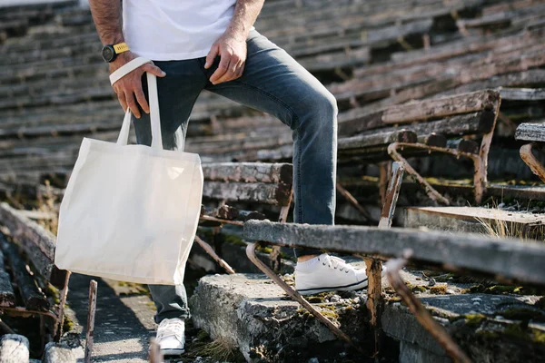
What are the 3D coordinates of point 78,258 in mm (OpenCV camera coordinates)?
(-659, 261, 1964)

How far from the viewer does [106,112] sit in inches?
385

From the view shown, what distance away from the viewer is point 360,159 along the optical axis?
4176 millimetres

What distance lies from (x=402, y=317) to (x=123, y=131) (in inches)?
46.4

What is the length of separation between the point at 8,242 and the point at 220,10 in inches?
134

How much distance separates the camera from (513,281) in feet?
4.01

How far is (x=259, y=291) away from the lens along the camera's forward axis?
94.3 inches

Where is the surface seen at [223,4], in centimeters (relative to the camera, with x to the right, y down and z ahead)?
(-20, -72, 237)

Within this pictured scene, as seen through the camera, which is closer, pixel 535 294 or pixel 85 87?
pixel 535 294

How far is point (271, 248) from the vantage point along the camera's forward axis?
3314mm

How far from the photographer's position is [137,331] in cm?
285

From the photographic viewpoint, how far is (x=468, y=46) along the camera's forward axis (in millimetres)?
6906

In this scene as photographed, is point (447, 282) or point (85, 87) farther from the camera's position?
point (85, 87)

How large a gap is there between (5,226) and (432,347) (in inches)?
195

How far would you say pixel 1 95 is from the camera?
11.2 m

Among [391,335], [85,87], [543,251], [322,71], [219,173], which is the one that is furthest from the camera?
[85,87]

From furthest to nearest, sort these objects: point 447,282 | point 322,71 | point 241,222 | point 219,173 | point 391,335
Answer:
point 322,71 > point 219,173 > point 241,222 > point 447,282 > point 391,335

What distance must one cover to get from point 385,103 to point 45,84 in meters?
7.71

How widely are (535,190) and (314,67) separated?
6.18 m

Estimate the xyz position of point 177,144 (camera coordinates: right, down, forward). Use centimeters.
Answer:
(-39, -15, 237)

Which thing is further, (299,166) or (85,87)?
(85,87)

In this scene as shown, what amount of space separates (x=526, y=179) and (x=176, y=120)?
8.56 ft

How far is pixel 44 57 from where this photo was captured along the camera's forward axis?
12531 mm
